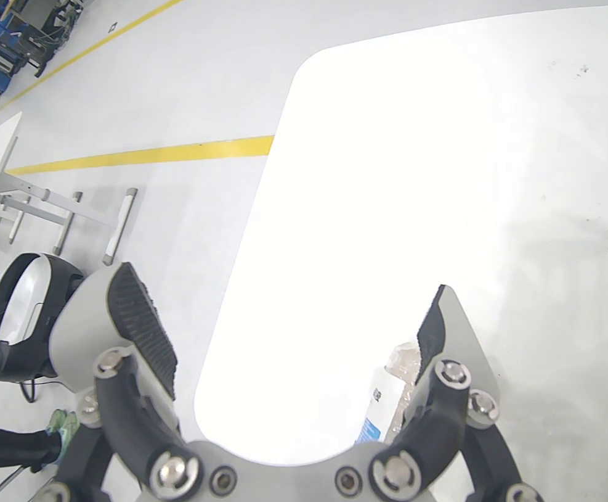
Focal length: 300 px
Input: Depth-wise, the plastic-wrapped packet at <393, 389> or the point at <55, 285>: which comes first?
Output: The plastic-wrapped packet at <393, 389>
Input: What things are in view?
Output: Gripper fingers, white tabletop, plastic-wrapped packet, yellow floor lines, metal table legs
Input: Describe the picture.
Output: A two-fingered gripper hangs over a bright white surface with rounded corners, with a small plastic-wrapped packet near its right finger and a pale floor with yellow lines beyond.
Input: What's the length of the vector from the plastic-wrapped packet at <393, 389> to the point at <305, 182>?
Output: About 28.2 cm
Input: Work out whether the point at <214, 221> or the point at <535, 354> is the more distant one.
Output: The point at <214, 221>
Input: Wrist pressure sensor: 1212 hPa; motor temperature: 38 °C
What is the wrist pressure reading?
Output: 1212 hPa
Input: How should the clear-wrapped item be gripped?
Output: Close the jaws gently around it so the thin wrapping isn't crushed or torn.
